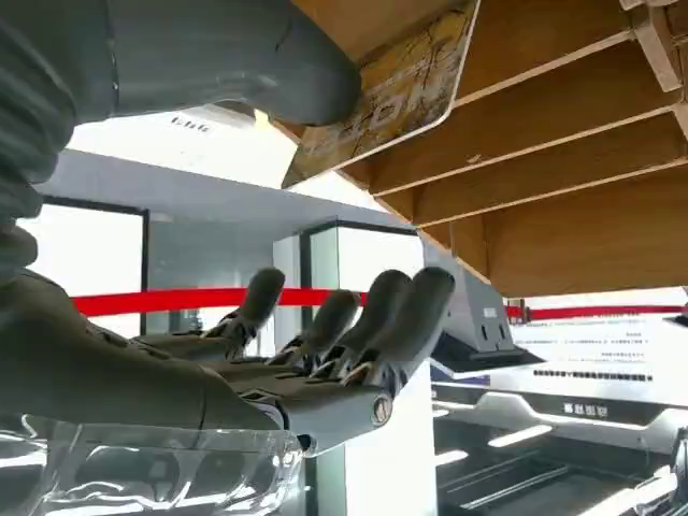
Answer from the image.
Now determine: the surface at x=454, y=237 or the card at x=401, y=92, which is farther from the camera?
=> The surface at x=454, y=237.
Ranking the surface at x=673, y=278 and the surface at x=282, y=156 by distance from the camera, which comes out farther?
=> The surface at x=282, y=156.
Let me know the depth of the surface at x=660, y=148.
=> 13.7cm.
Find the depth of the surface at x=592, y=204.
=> 20.5cm.
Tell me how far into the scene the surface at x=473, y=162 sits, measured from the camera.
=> 15.6cm.
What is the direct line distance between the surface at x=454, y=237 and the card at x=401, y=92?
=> 12.3cm.
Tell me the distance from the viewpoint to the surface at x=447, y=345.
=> 147.5cm.
